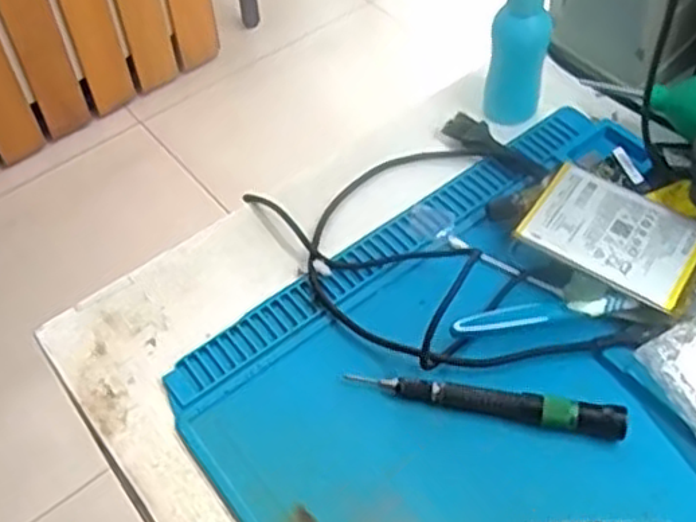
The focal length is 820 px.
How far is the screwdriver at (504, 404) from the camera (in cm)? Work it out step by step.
Opposite edges: (345, 376), (628, 428)
Actual size parallel to the image plane ≈ 13.8 cm
Size in the image = √((628 - 345)² + (428 - 376)²) = 288 px
Depth = focal length · actual size / size in the image = 820 · 13.8 / 288 = 39.3 cm
